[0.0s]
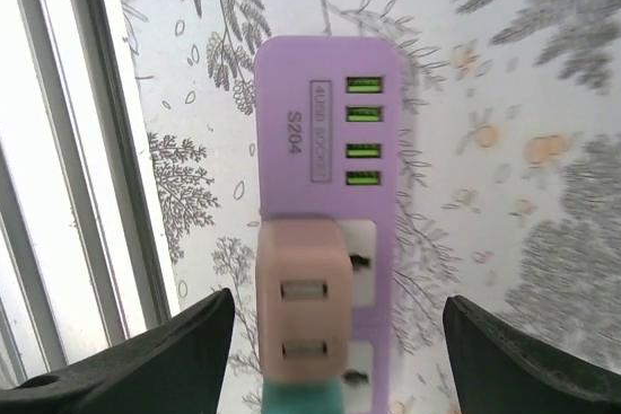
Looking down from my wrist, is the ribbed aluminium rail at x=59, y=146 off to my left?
yes
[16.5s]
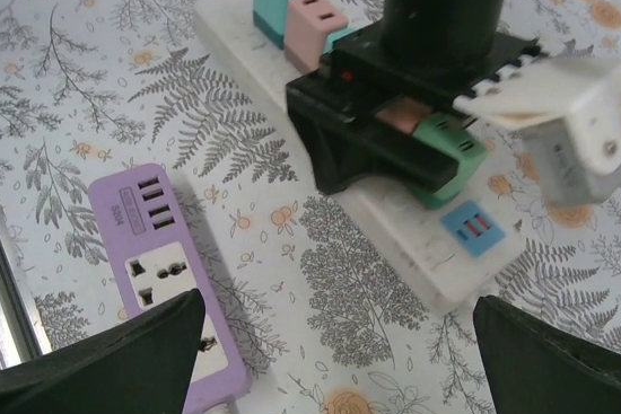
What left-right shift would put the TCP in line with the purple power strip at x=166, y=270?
left by 4.1 inches
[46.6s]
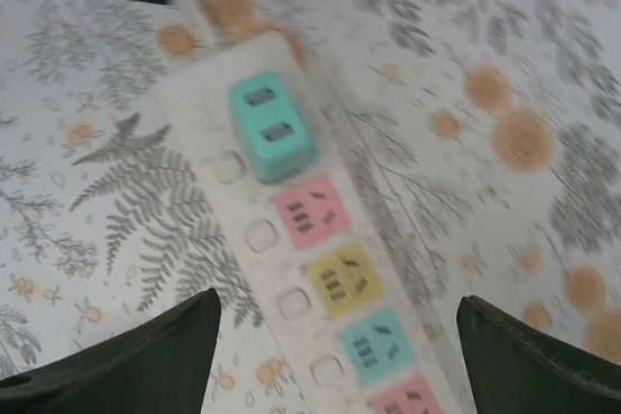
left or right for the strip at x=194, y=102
left
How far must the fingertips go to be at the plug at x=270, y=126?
about 3.7 inches
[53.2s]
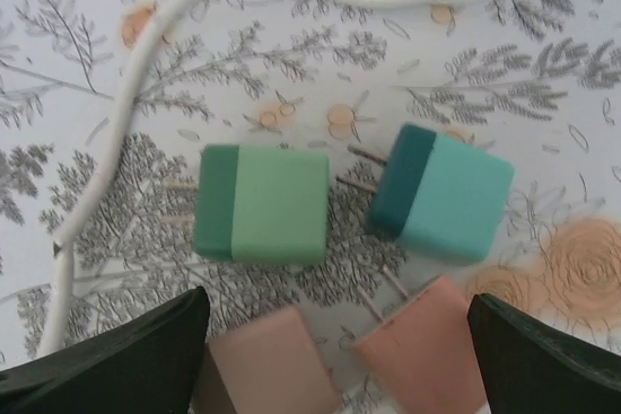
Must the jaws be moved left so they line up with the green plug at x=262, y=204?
yes
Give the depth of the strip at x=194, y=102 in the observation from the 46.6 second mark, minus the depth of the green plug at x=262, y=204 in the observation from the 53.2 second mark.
3.5 inches
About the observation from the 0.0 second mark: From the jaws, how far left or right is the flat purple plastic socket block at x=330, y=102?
left by 0.1 inches
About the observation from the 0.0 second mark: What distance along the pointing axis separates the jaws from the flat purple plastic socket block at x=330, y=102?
about 2.0 inches
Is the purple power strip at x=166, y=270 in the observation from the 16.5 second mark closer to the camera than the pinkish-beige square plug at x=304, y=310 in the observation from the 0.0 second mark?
no
